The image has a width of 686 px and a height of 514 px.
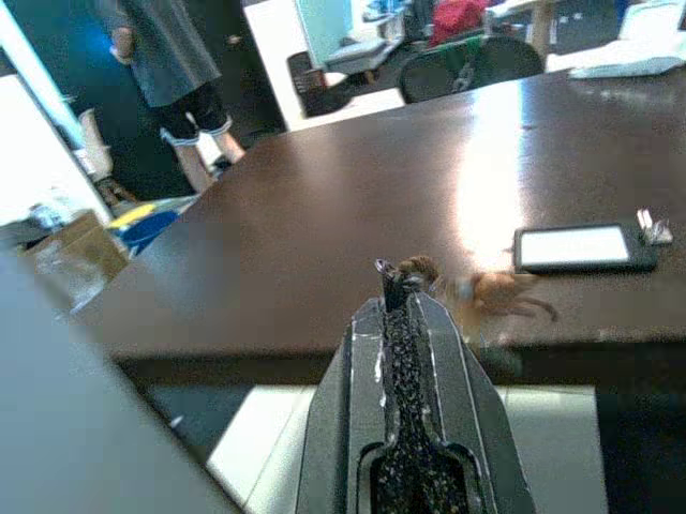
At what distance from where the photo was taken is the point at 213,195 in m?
0.797

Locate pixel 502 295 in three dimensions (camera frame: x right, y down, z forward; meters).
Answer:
(0.120, 0.030, 0.343)

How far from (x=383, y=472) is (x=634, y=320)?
0.292 meters

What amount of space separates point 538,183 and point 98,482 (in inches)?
20.22

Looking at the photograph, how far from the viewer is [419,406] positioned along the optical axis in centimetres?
7.4

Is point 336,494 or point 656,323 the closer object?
point 336,494

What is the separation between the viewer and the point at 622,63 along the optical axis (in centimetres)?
68.2

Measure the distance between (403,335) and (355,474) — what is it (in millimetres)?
32

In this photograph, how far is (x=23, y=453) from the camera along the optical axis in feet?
1.089

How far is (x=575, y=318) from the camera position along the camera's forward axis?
12.03 inches

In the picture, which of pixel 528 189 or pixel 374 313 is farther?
pixel 528 189

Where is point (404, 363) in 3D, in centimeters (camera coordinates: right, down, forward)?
(1.1, 2.0, 8.2)

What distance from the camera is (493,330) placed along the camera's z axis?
0.316 metres

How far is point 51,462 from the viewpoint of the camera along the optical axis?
0.350m

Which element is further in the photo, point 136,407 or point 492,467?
point 136,407

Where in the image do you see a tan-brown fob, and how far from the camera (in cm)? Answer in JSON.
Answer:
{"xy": [495, 293], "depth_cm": 34.6}

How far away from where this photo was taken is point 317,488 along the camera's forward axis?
0.062 meters

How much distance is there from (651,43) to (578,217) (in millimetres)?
489
